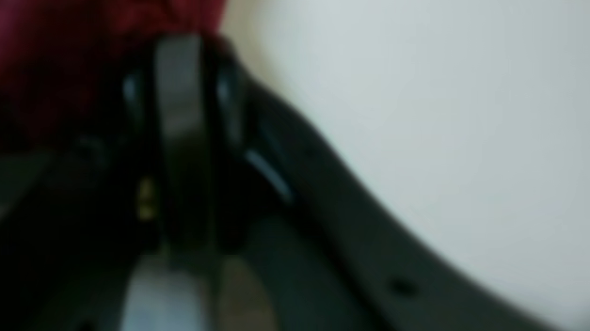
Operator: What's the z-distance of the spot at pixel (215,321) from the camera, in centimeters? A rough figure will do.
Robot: It's roughly 12cm from the lens.
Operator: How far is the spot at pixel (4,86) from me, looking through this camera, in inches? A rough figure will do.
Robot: 4in.
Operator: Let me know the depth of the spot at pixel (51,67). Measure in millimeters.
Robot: It's roughly 93mm from the lens.
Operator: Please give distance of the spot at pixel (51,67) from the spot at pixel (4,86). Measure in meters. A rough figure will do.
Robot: Looks like 0.01m.
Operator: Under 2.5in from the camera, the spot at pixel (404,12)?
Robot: no
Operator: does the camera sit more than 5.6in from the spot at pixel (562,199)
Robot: no
